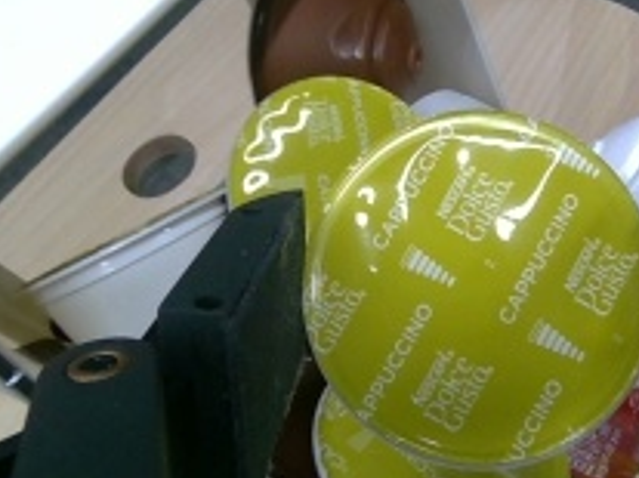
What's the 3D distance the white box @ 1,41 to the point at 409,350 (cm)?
About 8.8 cm.
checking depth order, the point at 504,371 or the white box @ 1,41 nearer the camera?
The point at 504,371.
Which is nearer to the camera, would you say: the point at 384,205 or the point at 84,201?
The point at 384,205.
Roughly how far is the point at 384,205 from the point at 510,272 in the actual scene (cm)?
About 2.0 cm.
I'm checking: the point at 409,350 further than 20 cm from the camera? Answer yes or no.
No.
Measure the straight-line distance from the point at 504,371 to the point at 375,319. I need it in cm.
About 2.0 cm.
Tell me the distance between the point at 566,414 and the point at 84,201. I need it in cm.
About 34.5 cm.
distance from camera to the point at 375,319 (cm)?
About 9.6 cm.
